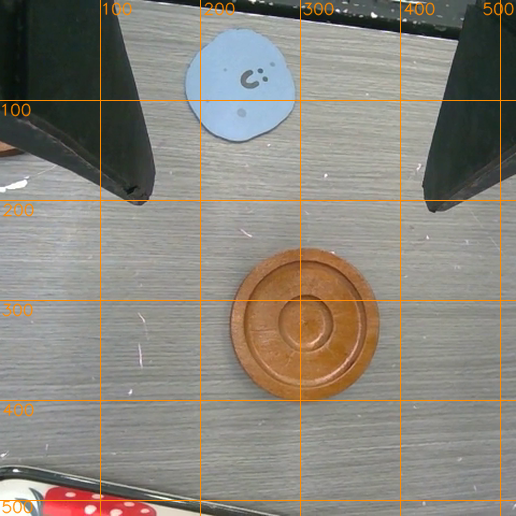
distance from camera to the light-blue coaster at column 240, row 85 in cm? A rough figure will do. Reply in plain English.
Somewhere near 36 centimetres.
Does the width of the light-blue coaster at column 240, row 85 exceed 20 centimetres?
no
